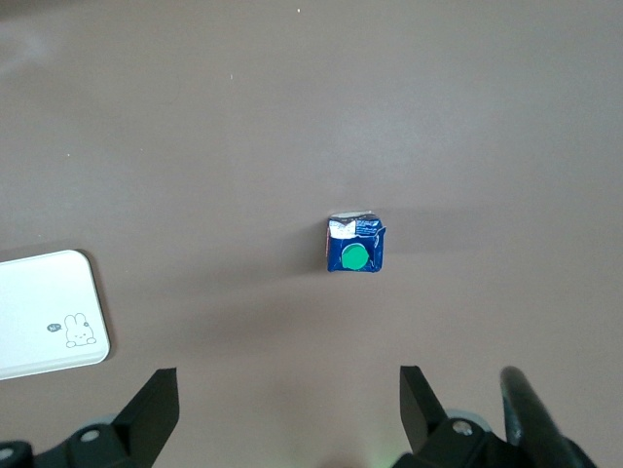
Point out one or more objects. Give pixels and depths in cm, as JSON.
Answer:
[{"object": "tray", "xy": [44, 313], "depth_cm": 70.1}, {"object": "milk", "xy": [355, 246], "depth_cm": 46.5}]

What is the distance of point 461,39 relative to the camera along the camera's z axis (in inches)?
24.36

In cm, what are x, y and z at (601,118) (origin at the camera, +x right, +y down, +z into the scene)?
(48.1, -19.6, 62.5)

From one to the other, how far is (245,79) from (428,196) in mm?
373

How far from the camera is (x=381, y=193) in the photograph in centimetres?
65.6

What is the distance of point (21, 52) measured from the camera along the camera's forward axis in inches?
25.66

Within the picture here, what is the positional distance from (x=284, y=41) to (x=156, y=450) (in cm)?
64.2

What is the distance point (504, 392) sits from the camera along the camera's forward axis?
134 mm

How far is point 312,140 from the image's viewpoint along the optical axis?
650 mm

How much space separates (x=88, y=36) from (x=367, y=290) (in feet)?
2.16

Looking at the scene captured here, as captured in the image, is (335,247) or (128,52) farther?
(128,52)

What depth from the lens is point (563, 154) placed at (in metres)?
0.63

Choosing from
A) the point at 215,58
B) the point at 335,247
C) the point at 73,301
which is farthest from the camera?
the point at 73,301

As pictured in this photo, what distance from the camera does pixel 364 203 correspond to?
66.0 cm

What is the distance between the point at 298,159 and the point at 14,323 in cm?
61.9

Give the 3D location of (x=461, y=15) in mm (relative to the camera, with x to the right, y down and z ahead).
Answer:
(243, -362, 614)

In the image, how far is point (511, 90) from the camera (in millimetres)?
625

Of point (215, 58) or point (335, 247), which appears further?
point (215, 58)
